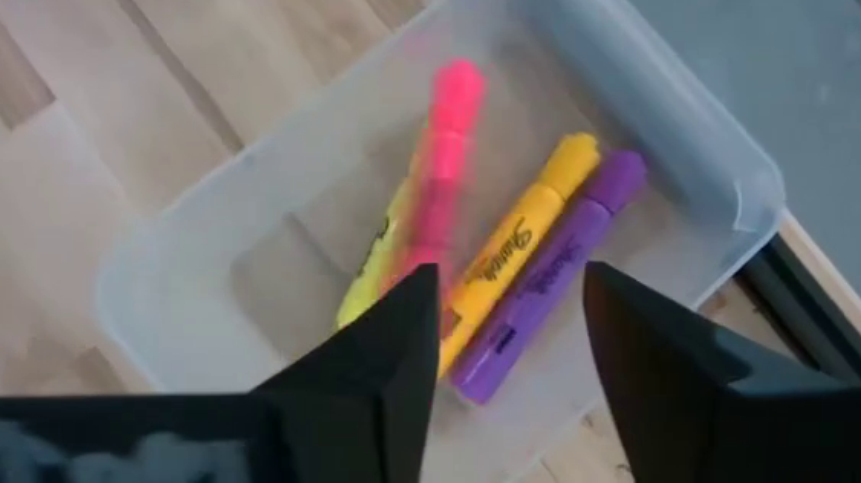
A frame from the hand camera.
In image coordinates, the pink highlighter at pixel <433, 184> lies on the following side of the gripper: left.
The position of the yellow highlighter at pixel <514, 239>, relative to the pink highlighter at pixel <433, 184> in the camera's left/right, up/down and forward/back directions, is 33 millimetres right, 22 millimetres down and 0 millimetres back.
